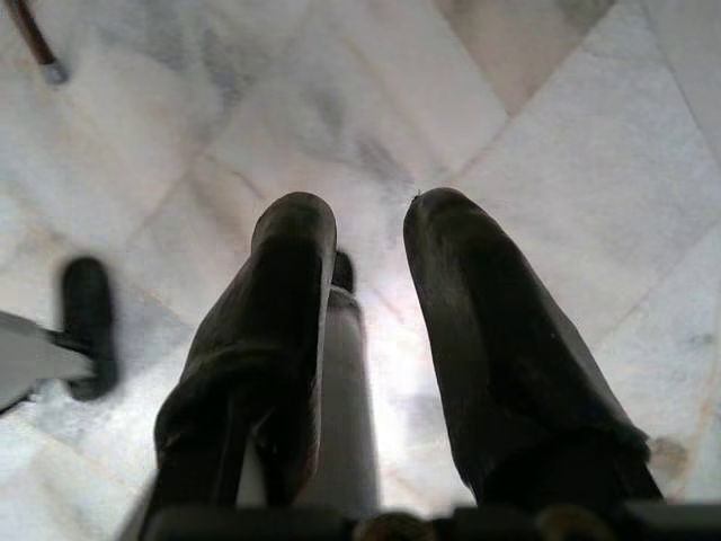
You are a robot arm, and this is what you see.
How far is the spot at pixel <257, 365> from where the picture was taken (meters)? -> About 0.08 meters.
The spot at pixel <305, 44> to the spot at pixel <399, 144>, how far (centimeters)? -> About 16 centimeters.
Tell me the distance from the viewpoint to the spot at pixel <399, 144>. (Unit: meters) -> About 0.55 meters.
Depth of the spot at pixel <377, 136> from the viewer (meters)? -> About 0.54 meters.
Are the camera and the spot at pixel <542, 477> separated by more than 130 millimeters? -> No.
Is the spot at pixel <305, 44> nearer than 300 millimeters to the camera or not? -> No.
